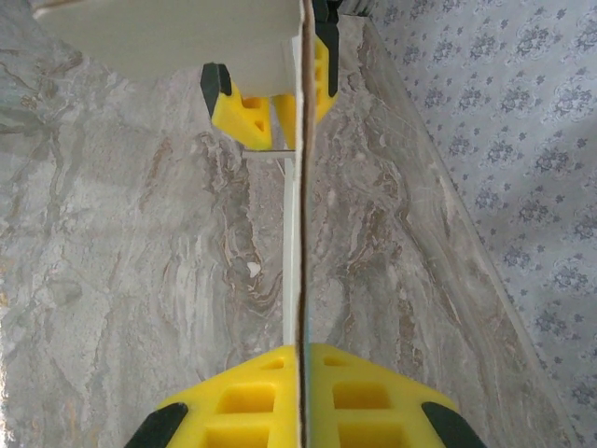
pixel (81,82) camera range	51.9 cm
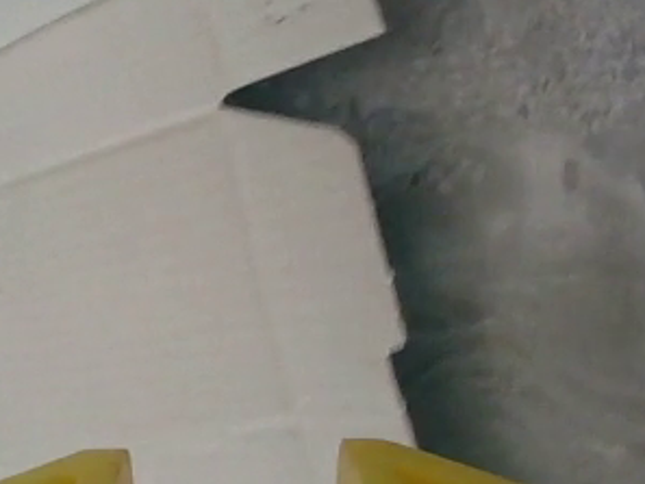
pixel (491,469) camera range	16.1 cm
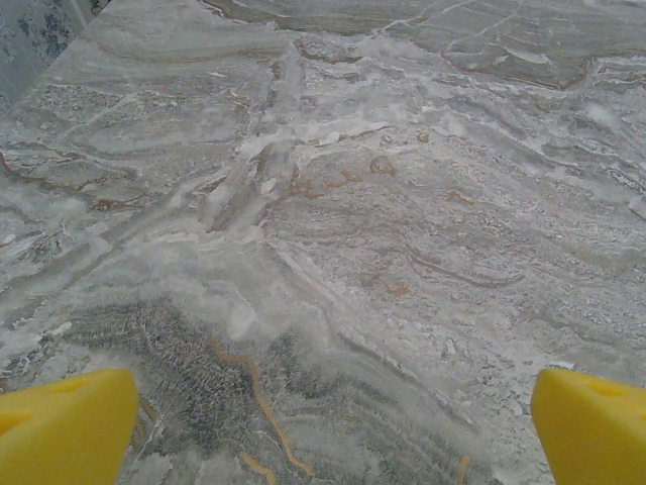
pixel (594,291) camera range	16.6 cm
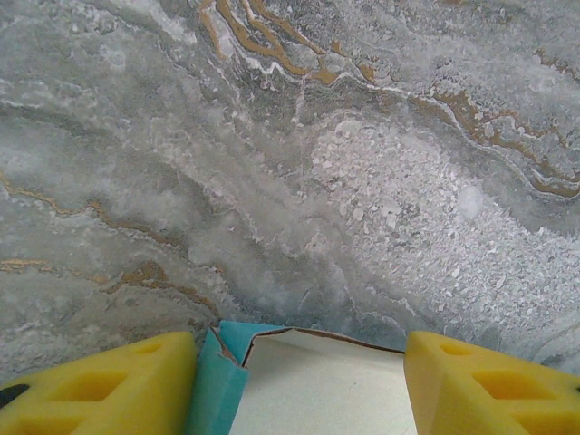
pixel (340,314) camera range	11.4 cm
